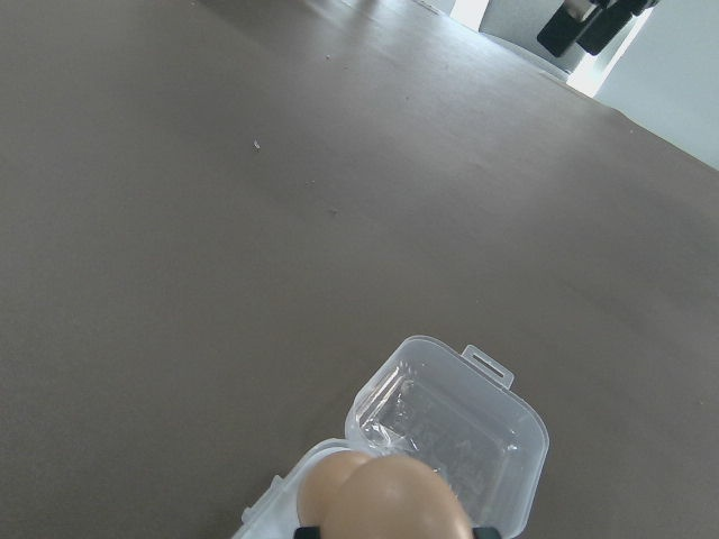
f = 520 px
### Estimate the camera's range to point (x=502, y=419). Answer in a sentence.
The distance between the lens and point (x=502, y=419) is 32.0 cm.

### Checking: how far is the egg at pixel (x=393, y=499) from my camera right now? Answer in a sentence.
Measured from the camera, the egg at pixel (x=393, y=499) is 14.9 cm away.

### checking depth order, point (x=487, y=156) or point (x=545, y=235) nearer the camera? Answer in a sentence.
Out of point (x=487, y=156) and point (x=545, y=235), closest to the camera is point (x=545, y=235).

